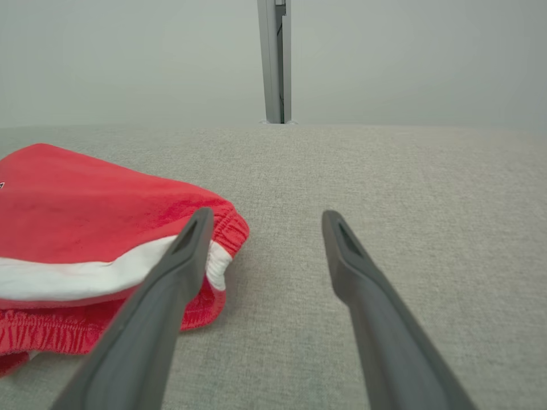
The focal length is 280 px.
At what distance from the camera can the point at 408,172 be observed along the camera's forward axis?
0.272 metres

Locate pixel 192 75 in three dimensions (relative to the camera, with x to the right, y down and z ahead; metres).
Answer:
(-0.192, -0.307, 0.656)

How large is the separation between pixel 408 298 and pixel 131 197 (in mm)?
175

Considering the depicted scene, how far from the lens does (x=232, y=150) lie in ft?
1.073

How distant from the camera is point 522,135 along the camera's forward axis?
339mm

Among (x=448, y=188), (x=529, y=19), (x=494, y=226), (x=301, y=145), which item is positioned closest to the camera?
(x=494, y=226)

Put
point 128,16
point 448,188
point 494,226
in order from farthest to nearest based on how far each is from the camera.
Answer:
point 128,16 > point 448,188 > point 494,226

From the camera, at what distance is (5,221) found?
168 millimetres

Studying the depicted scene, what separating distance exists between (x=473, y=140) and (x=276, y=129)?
0.240 metres

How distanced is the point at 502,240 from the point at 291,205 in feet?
0.519

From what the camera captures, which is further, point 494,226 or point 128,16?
point 128,16

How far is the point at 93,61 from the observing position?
2.216 feet

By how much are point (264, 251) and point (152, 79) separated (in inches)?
25.83

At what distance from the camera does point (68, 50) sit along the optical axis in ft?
2.199

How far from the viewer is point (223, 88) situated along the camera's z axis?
662mm

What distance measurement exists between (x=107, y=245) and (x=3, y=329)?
6.3 centimetres

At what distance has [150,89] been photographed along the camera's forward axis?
697 millimetres

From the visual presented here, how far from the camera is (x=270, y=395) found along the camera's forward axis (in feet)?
0.448

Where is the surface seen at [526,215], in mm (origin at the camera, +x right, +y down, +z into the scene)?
(202, 8, 220)

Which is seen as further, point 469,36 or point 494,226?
point 469,36

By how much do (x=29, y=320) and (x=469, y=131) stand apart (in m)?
0.459

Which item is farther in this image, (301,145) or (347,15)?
(347,15)

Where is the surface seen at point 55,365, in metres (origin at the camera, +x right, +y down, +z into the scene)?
(-0.121, 0.089, 0.150)
